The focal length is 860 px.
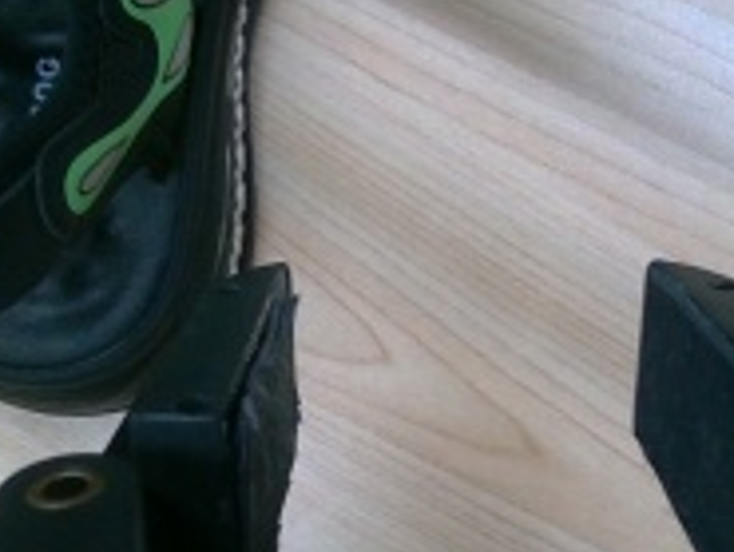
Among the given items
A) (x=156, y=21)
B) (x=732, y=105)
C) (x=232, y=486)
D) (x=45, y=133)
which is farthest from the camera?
(x=732, y=105)

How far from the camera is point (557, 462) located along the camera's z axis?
192 millimetres

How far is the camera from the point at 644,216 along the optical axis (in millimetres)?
193

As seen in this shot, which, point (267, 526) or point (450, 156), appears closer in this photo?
point (267, 526)

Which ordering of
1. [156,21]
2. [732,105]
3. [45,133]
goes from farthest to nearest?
[732,105] > [156,21] > [45,133]

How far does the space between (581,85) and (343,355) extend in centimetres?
8.2

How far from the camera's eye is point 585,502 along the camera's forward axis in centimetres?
19.2

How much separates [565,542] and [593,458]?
0.064 ft

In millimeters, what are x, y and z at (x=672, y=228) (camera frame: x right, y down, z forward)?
(69, -11, 192)

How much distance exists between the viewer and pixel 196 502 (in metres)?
0.073

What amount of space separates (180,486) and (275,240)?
12.9 cm

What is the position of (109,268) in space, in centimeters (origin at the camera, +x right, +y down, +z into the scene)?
(-5.0, -0.2, 17.0)

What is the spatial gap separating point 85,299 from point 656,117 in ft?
0.425

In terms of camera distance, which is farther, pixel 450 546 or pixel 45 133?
pixel 450 546

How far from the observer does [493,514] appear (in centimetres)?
19.3

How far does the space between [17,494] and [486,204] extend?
0.142 meters

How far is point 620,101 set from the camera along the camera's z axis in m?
0.194

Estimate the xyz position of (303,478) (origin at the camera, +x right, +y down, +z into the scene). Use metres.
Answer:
(-0.014, 0.046, 0.197)

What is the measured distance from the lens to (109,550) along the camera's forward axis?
63 mm

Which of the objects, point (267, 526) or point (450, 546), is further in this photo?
point (450, 546)

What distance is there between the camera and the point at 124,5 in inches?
5.59

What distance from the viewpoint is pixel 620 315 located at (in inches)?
7.57

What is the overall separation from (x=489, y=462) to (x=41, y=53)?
0.129m
